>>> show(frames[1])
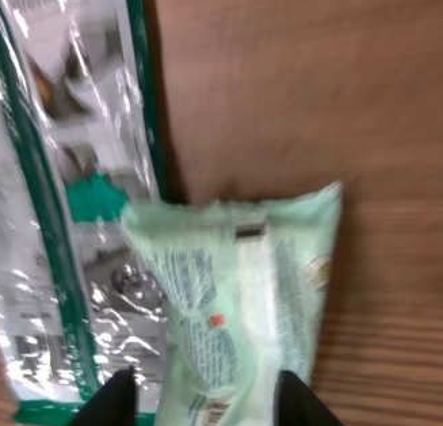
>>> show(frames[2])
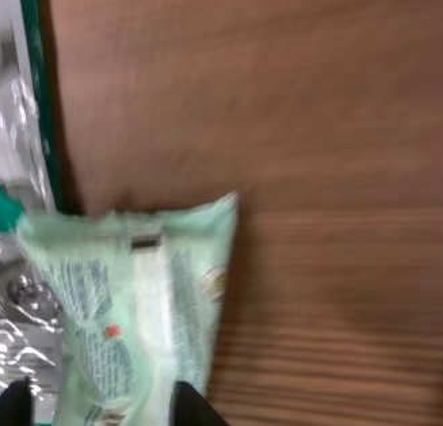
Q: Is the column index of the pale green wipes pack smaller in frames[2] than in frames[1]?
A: Yes.
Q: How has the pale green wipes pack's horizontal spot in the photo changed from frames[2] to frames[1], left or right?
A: Right.
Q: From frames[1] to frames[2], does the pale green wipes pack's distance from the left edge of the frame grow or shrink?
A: Shrink.
